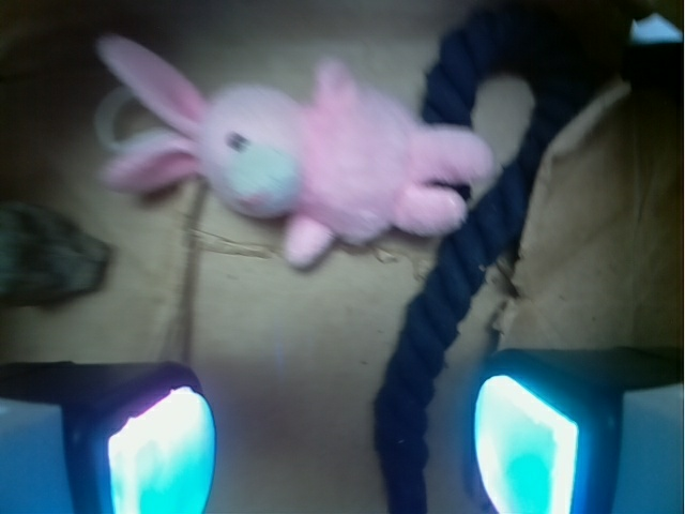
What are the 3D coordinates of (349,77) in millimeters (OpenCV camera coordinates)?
(7, -52, 97)

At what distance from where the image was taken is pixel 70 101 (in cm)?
12.1

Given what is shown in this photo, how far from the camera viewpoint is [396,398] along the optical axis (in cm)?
10.9

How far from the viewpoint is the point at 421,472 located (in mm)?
108

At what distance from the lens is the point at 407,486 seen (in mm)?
106

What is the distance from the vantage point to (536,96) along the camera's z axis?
11.5cm

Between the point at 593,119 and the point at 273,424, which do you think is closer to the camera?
the point at 593,119

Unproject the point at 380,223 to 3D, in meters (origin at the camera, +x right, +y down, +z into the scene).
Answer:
(0.016, -0.011, 0.102)

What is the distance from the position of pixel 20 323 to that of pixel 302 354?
0.105 meters

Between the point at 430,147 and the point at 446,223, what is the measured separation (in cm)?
2.1

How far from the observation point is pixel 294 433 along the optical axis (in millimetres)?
120

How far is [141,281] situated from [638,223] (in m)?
0.173

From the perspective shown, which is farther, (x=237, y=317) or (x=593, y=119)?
(x=237, y=317)

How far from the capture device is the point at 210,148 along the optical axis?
3.70 inches

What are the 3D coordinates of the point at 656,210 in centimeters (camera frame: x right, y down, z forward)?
(11.3, -1.8, 11.0)

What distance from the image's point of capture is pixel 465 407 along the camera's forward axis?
0.118 m

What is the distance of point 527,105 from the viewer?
11.6 cm

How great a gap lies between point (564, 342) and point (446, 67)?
98mm

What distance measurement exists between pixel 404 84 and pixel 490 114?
0.031m

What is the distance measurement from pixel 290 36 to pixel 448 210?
83 mm
